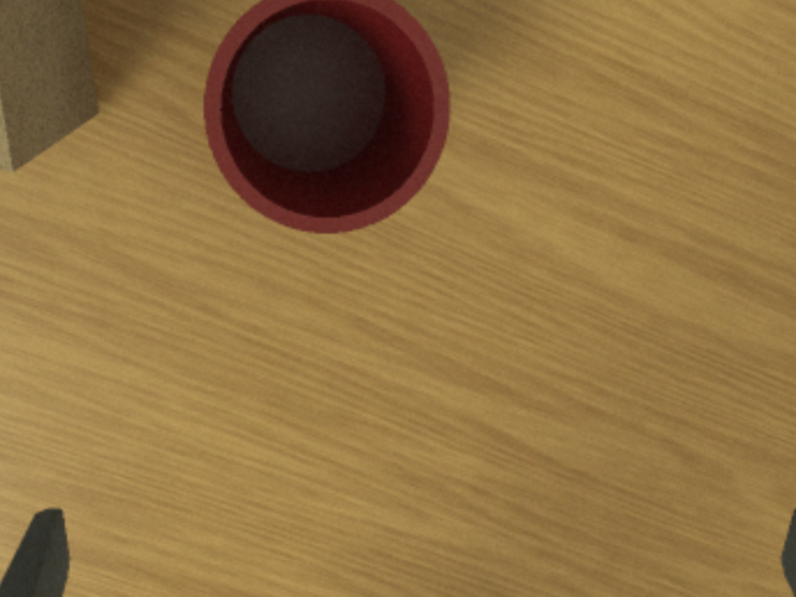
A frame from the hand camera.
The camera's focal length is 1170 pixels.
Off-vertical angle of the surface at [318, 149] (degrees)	90
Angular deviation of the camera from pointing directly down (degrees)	15
